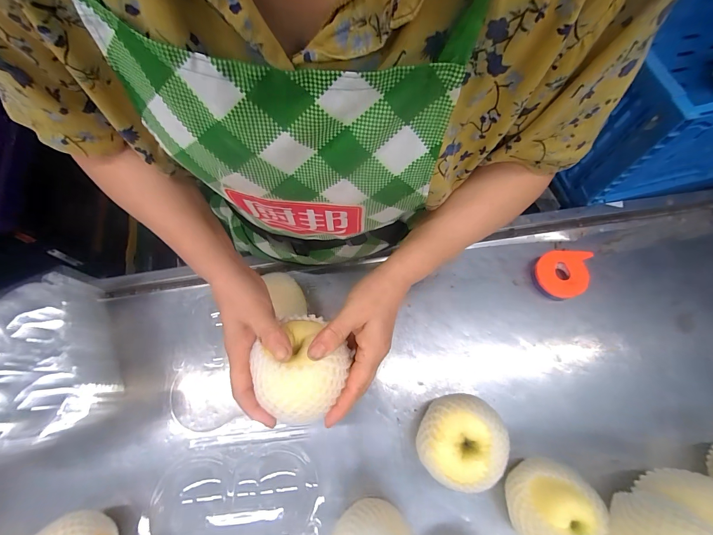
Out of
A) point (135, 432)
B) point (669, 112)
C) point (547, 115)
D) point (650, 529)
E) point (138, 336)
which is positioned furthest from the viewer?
point (138, 336)

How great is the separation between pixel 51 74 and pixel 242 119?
15.4cm

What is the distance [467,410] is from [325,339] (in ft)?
0.666

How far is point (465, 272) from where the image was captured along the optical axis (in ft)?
1.673

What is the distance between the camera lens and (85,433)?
42.7 centimetres

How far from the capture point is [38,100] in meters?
0.229

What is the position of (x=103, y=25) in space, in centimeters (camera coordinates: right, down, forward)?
(-14.5, -13.8, 18.0)

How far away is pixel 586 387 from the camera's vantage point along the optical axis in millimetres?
438

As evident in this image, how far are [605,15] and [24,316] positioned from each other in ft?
2.147

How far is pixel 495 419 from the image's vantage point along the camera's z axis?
350 millimetres

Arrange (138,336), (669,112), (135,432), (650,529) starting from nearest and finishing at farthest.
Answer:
(650,529) < (669,112) < (135,432) < (138,336)

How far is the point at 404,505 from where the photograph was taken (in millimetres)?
386

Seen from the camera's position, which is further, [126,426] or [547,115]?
[126,426]

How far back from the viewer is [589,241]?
520 millimetres

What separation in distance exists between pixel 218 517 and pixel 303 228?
0.359 m

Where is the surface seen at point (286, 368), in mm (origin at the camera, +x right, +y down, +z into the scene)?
(-58, 84, 261)

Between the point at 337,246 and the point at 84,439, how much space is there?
434mm

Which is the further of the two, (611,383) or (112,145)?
(611,383)

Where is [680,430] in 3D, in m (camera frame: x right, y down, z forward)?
(0.421, 0.212, 0.409)

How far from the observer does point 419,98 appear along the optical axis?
7.74 inches

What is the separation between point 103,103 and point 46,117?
2.55 inches

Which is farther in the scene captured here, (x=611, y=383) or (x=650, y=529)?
(x=611, y=383)

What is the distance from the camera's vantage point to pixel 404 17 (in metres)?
0.164
